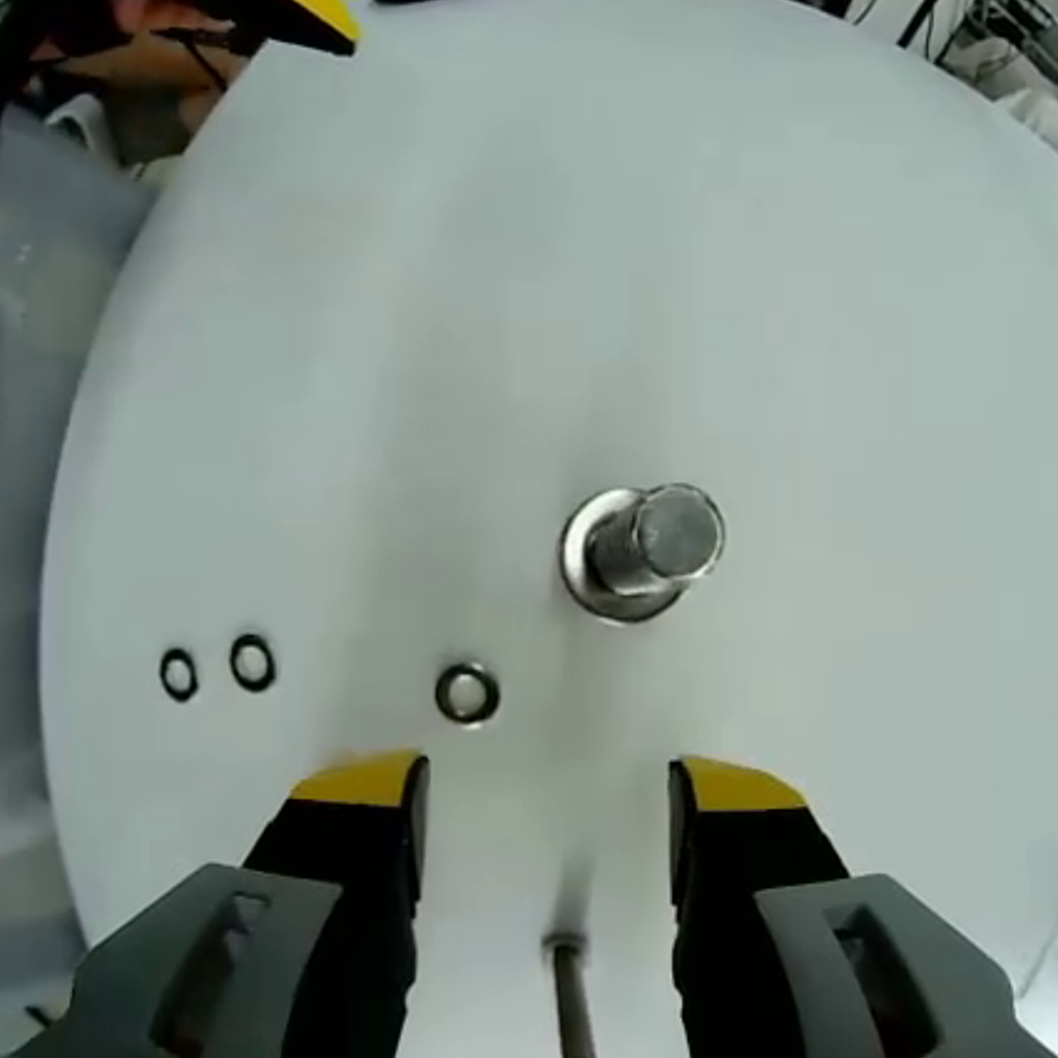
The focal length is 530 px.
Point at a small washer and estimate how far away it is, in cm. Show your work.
Pixel: (466, 670)
Endpoints: (443, 671), (489, 717)
Apparent size = sqrt((489 - 443)**2 + (717 - 671)**2) = 65 px
True size ~ 1.9 cm
Distance from the camera = focal length * true size / apparent size = 530 * 1.9 / 65 = 15.5 cm
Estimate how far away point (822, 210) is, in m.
0.17
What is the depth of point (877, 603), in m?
0.15
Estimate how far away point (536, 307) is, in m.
0.17
